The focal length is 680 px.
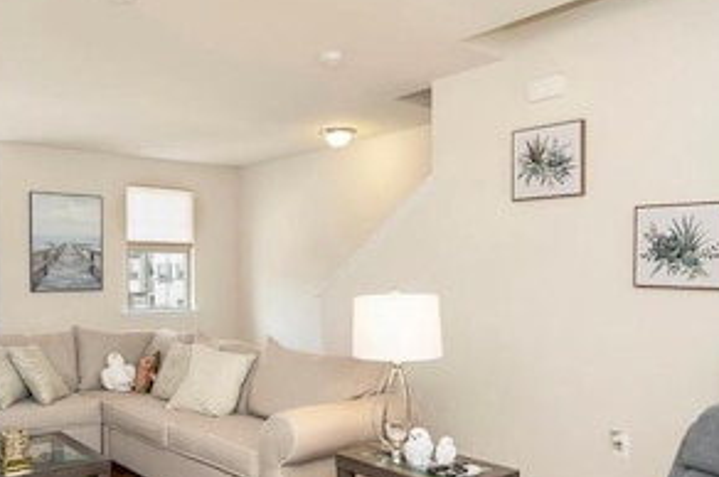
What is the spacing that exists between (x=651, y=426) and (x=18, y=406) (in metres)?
3.65

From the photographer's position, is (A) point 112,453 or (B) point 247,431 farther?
(A) point 112,453

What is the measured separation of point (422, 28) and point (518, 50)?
0.78m

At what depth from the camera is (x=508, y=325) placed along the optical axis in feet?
14.1

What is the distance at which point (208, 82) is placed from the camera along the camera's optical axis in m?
4.56

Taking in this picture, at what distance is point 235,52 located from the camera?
13.1ft

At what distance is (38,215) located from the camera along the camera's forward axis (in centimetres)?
627

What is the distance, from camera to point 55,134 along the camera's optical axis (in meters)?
5.89

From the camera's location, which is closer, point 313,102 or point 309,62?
point 309,62

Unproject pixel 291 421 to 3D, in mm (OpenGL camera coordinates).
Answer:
(-318, -835, -3011)

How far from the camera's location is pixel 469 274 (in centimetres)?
450

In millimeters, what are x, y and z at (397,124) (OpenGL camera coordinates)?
(270, 959, -6199)

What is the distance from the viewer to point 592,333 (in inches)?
155

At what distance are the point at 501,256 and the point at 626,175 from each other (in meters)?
0.82

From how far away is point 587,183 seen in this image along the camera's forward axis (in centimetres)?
404

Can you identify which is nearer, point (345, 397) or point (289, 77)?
point (345, 397)

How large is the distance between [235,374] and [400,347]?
152 centimetres

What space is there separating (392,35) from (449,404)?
7.52 ft

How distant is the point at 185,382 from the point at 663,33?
125 inches

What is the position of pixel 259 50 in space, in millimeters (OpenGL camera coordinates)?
(-599, 1057, -3979)

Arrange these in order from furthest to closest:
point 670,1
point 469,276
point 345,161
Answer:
point 345,161 → point 469,276 → point 670,1

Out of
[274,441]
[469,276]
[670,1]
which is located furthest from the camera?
[469,276]

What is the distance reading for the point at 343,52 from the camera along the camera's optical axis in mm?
4099
